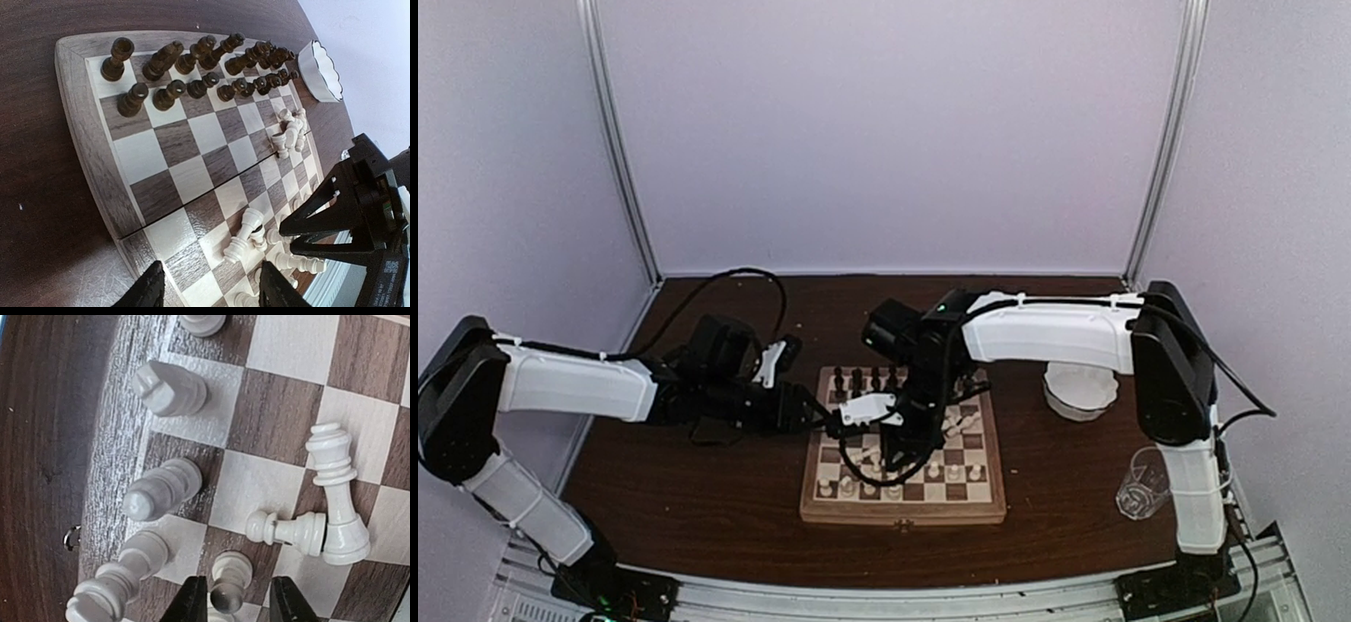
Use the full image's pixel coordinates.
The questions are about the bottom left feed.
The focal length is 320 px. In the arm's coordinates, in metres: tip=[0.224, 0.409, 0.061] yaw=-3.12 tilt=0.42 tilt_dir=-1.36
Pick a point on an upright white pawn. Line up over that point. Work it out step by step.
Upright white pawn: pixel (231, 579)
Going straight down, the gripper lands at: (238, 592)
Offset right in the picture ≈ -0.003 m
Offset up in the picture ≈ 0.001 m
Picture right, in the arm's axes = (cos(yaw), sin(yaw)) = (cos(-3.12), sin(-3.12)) = (-1.000, -0.022)
Picture up, in the arm's axes = (-sin(yaw), cos(yaw)) = (0.022, -1.000)
Move = offset right * picture right + offset up * picture up = -0.003 * (-1.000, -0.022) + 0.001 * (0.022, -1.000) = (0.003, -0.001) m
Goal = tip + move = (0.224, 0.409) + (0.003, -0.001) = (0.227, 0.408) m
Distance to move = sqrt(0.003^2 + (-0.001)^2) = 0.003 m
Lined up to begin with (within 0.02 m)? 0.003 < 0.02, so yes
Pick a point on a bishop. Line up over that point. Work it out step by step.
Bishop: pixel (162, 488)
Going straight down, the gripper lands at: (238, 592)
Offset right in the picture ≈ -0.019 m
Offset up in the picture ≈ 0.037 m
Picture right, in the arm's axes = (cos(yaw), sin(yaw)) = (cos(-3.12), sin(-3.12)) = (-1.000, -0.022)
Picture up, in the arm's axes = (-sin(yaw), cos(yaw)) = (0.022, -1.000)
Move = offset right * picture right + offset up * picture up = -0.019 * (-1.000, -0.022) + 0.037 * (0.022, -1.000) = (0.020, -0.037) m
Goal = tip + move = (0.224, 0.409) + (0.020, -0.037) = (0.244, 0.372) m
Distance to move = sqrt(0.020^2 + (-0.037)^2) = 0.042 m
Lined up to begin with (within 0.02 m)? 0.042 >= 0.02, so no
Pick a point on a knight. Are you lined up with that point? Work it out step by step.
Knight: pixel (171, 387)
Going straight down, the gripper lands at: (238, 592)
Offset right in the picture ≈ -0.015 m
Offset up in the picture ≈ 0.064 m
Picture right, in the arm's axes = (cos(yaw), sin(yaw)) = (cos(-3.12), sin(-3.12)) = (-1.000, -0.022)
Picture up, in the arm's axes = (-sin(yaw), cos(yaw)) = (0.022, -1.000)
Move = offset right * picture right + offset up * picture up = -0.015 * (-1.000, -0.022) + 0.064 * (0.022, -1.000) = (0.016, -0.064) m
Goal = tip + move = (0.224, 0.409) + (0.016, -0.064) = (0.240, 0.345) m
Distance to move = sqrt(0.016^2 + (-0.064)^2) = 0.066 m
Lined up (within 0.02 m)? 0.066 >= 0.02, so no
